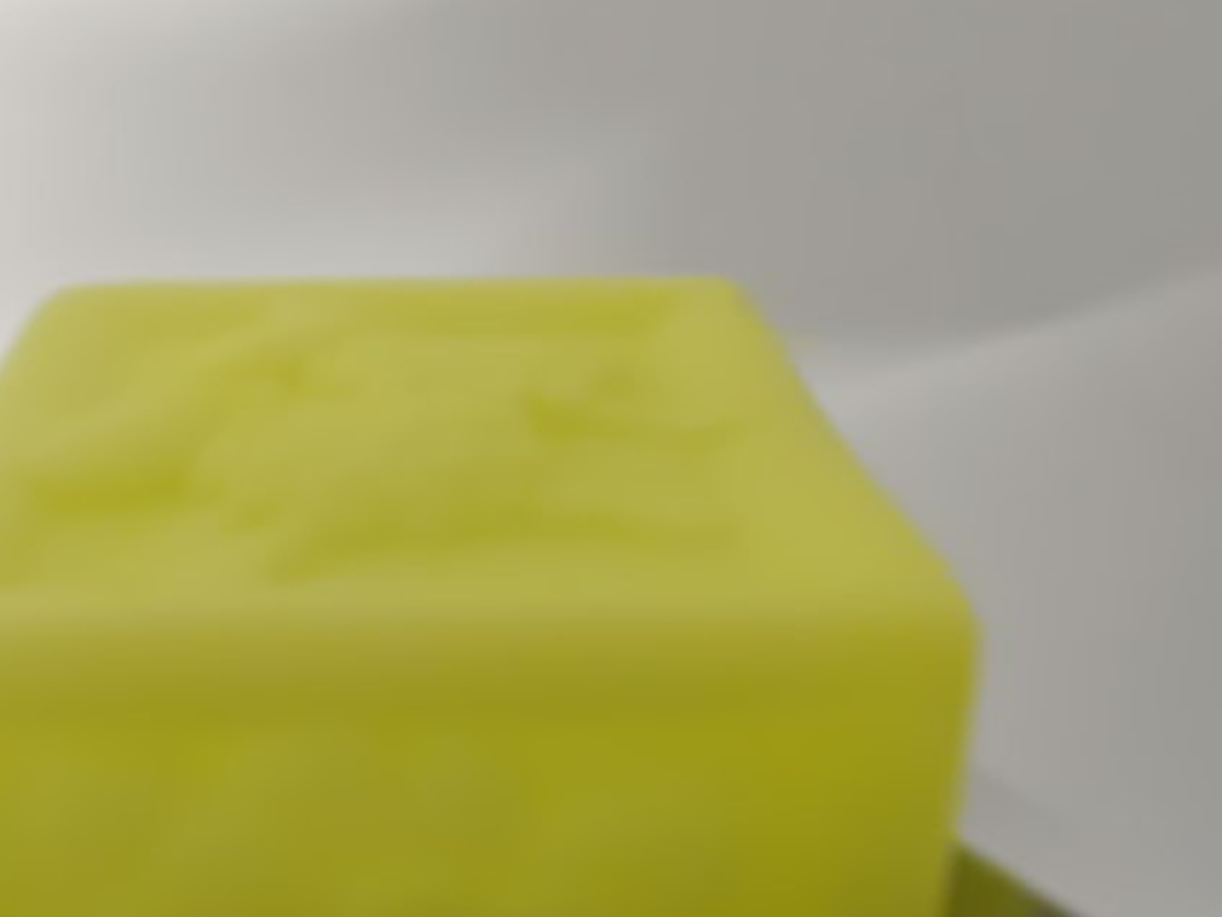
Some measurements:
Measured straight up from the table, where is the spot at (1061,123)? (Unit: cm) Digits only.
0.0

